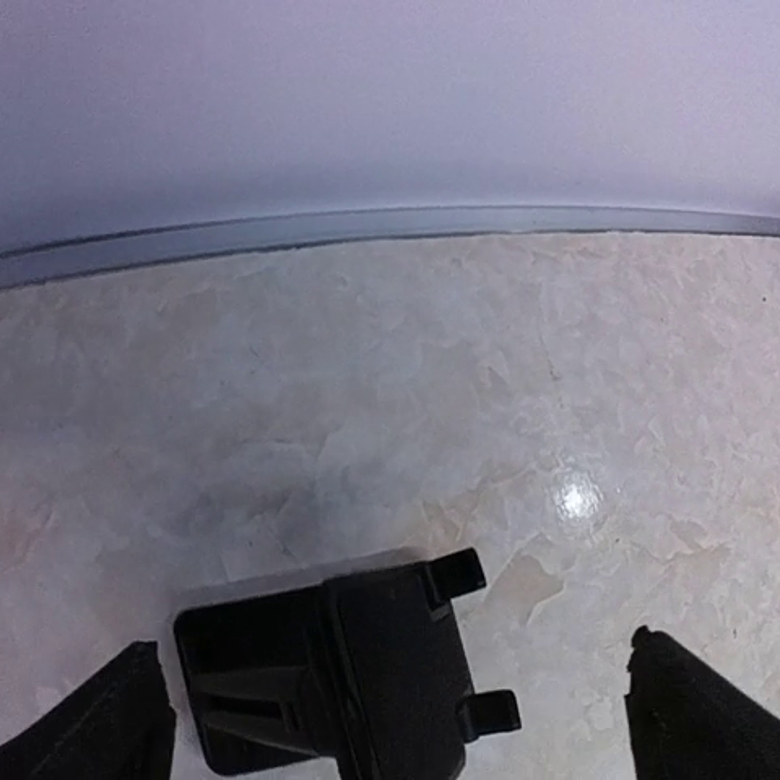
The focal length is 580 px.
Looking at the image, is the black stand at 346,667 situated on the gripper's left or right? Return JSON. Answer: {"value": "left"}
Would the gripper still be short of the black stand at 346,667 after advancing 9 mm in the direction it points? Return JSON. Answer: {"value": true}
